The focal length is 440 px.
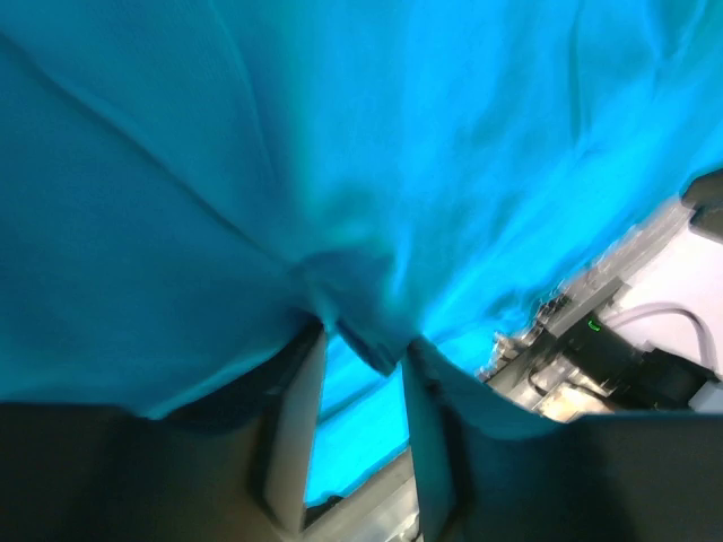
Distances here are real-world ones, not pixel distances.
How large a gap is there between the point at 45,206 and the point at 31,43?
0.084 ft

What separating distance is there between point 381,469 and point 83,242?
32.0 cm

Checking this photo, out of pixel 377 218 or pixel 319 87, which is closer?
pixel 319 87

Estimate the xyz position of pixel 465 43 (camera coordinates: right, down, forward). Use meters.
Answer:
(0.026, -0.058, 0.109)

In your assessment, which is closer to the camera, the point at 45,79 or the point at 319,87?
the point at 45,79

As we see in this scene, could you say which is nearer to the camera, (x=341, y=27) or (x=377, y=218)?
(x=341, y=27)

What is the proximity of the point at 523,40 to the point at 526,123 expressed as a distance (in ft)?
0.119

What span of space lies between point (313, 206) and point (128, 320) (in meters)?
0.050

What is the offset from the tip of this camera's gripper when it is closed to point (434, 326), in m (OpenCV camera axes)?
(0.036, 0.006, 0.064)

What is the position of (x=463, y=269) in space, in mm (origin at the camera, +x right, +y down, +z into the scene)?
(43, -3, 190)

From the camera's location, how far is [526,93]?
5.58 inches

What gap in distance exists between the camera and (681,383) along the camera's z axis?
44.3cm

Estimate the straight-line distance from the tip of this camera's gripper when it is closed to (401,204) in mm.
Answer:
45

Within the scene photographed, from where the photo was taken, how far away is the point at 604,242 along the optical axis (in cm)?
33.7

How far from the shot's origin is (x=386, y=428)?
0.280 meters

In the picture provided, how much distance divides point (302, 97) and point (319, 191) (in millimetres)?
25

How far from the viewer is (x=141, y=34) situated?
6.6 cm

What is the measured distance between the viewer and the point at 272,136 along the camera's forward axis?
0.090 meters

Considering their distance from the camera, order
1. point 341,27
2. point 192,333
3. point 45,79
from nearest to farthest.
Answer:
point 45,79, point 341,27, point 192,333

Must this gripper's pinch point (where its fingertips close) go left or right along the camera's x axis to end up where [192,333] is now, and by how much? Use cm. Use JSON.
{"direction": "left", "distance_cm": 4.2}

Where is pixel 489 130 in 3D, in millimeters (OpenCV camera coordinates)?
(41, -47, 142)

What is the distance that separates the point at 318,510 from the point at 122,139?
0.332m

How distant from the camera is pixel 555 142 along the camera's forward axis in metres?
0.179

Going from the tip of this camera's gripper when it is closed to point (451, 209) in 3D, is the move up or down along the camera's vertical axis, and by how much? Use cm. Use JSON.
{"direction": "up", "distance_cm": 4.3}

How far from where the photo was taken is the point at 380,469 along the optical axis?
0.344 meters

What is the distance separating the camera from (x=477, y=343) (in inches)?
10.96

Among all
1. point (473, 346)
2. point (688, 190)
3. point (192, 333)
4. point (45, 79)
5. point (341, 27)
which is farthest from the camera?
point (473, 346)
